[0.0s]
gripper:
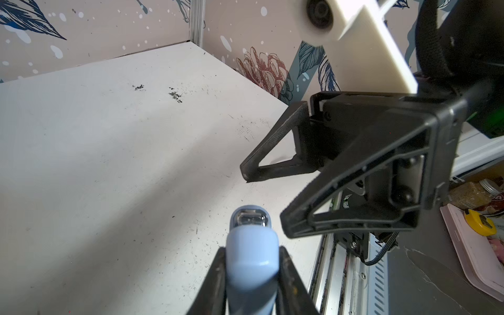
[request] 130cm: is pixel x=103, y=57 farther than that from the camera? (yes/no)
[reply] no
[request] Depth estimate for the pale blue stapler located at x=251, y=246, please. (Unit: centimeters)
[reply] Looks like 7.4cm.
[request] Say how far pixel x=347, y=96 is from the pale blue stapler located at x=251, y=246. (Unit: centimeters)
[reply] About 11.9cm.
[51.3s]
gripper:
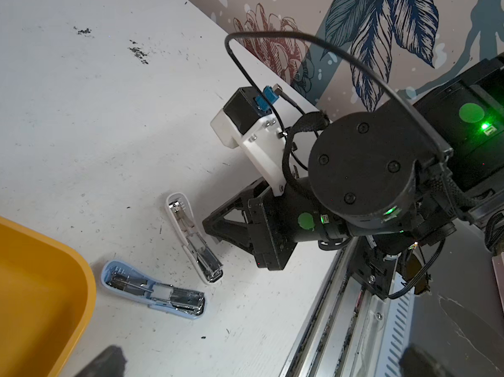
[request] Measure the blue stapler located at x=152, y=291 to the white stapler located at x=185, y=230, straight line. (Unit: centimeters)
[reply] Looks like 8.7cm.
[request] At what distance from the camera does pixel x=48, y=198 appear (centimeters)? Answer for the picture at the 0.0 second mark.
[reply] I'd estimate 27.1cm.
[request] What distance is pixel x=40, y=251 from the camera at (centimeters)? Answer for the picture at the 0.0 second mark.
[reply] I'd say 23.4cm.
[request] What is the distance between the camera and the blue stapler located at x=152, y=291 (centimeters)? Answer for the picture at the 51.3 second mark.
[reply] Looks like 28.9cm.
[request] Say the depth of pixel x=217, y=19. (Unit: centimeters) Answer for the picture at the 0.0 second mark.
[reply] Roughly 66.9cm from the viewpoint.
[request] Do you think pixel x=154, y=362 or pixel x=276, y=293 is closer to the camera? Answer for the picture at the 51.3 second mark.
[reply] Pixel x=154, y=362 is the nearer one.
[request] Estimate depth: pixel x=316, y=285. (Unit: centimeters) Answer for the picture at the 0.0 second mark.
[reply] I'd say 31.1cm.
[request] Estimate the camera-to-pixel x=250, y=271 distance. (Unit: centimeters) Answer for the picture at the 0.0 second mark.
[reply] I'd say 7.0cm.
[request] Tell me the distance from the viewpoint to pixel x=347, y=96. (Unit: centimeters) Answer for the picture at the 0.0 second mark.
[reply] It's roughly 13.1cm from the lens.
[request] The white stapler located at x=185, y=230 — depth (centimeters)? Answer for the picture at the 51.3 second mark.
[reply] 36.0cm from the camera.
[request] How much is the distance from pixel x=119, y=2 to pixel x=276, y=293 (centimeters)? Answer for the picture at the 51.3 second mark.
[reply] Close to 63.8cm.
